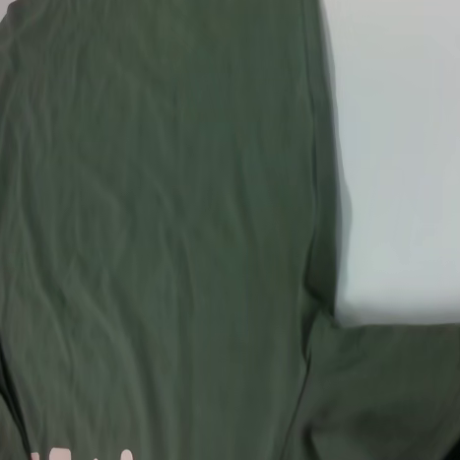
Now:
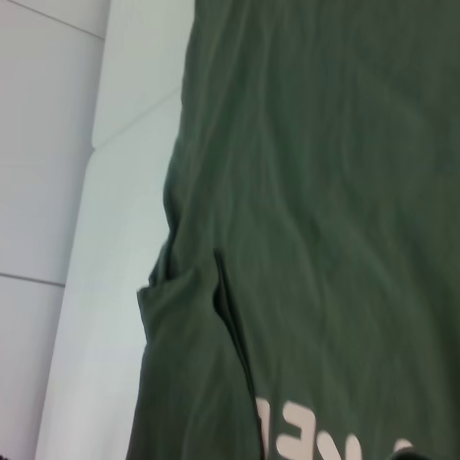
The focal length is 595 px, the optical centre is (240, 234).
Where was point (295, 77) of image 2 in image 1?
[42, 176]
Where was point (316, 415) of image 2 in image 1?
[71, 450]
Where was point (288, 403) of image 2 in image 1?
[52, 449]
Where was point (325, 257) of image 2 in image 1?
[70, 319]
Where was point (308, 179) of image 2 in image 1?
[56, 258]
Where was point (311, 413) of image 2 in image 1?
[68, 450]
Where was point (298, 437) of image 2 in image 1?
out of view
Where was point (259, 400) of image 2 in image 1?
[33, 454]
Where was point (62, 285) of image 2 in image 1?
out of view
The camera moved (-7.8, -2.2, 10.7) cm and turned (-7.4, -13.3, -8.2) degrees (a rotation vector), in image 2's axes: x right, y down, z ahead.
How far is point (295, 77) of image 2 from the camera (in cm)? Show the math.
Match in image 1: (42, 176)
Lens distortion: small
Corrected for the turn = (42, 176) rotated by (7.4, 13.3, 8.2) degrees = (199, 84)
Shift in x = 199 - 295 = -96 px
Pixels from centre = 199 - 240 = -41 px
Depth = (focal length * move right - pixels from centre * move ahead) / shift = (595 * (-7.8) - (-41) * 10.7) / (-96) = (-4641 - (-438.7)) / (-96) = -4202.3 / (-96) = 43.8 cm
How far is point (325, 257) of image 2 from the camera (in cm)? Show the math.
Match in image 1: (70, 319)
Lens distortion: small
Corrected for the turn = (70, 319) rotated by (7.4, 13.3, 8.2) degrees = (209, 225)
Shift in x = 209 - 325 = -116 px
Pixels from centre = 209 - 240 = -31 px
Depth = (focal length * move right - pixels from centre * move ahead) / shift = (595 * (-7.8) - (-31) * 10.7) / (-116) = (-4641 - (-331.7)) / (-116) = -4309.3 / (-116) = 37.1 cm
